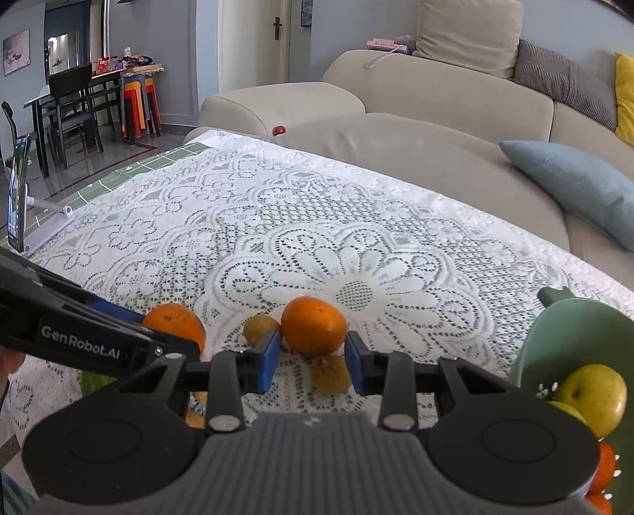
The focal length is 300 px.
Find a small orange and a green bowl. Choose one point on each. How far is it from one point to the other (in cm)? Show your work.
Small orange: pixel (313, 326), depth ≈ 18.2 cm
Green bowl: pixel (560, 344), depth ≈ 14.7 cm
Difference in the image plane ≈ 17.1 cm
Depth difference = 18.2 − 14.7 = 3.5 cm
Straight-line distance = √(difference in the image plane² + depth difference²) = √(17.1² + 3.5²) = 17.5 cm
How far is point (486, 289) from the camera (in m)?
0.265
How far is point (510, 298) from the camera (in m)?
0.255
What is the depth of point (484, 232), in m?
0.351
